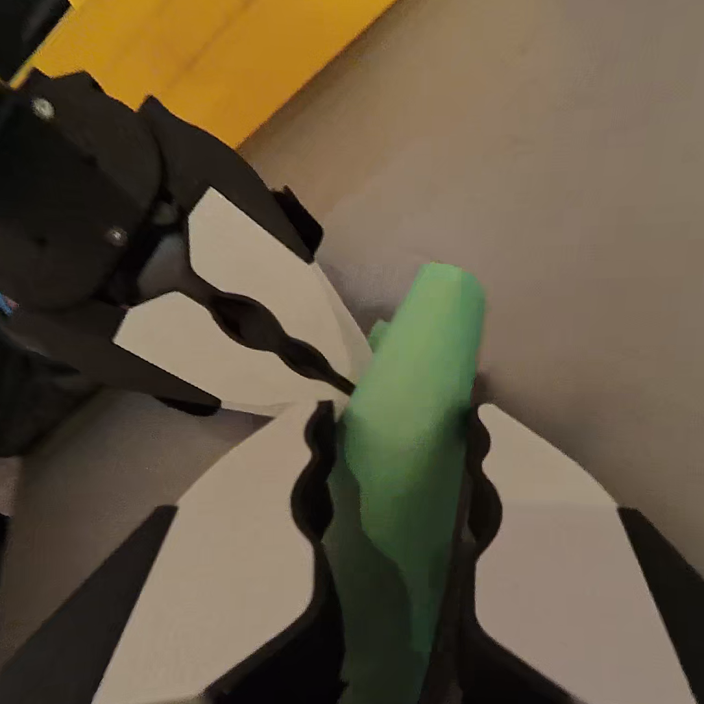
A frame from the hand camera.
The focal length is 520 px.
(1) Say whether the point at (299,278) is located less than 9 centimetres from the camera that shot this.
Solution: no
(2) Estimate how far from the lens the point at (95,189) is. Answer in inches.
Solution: 7 inches
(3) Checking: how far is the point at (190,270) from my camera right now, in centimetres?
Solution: 19 centimetres
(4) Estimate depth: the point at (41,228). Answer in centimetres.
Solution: 19 centimetres
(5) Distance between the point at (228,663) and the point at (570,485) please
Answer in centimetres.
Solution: 7 centimetres
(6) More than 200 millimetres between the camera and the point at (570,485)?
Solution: no
